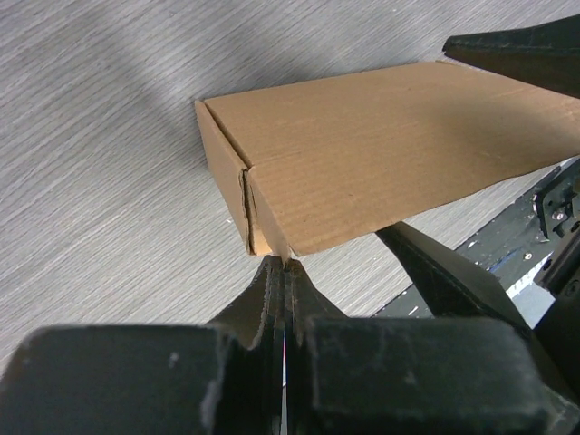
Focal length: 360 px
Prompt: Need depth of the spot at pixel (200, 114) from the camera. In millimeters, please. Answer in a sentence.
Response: The depth of the spot at pixel (200, 114) is 208 millimeters.

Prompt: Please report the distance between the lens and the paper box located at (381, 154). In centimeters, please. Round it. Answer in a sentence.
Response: The camera sees the paper box located at (381, 154) at a depth of 15 centimeters.

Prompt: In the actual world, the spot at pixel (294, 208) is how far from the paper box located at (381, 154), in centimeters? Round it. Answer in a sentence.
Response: The segment joining the spot at pixel (294, 208) and the paper box located at (381, 154) has a length of 5 centimeters.

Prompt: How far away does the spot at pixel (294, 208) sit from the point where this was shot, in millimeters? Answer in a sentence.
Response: Along the camera's viewing axis, the spot at pixel (294, 208) is 131 millimeters out.

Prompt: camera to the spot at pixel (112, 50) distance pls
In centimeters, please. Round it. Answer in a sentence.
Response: The spot at pixel (112, 50) is at a depth of 20 centimeters.

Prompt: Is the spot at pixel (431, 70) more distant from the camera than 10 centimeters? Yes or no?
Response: yes

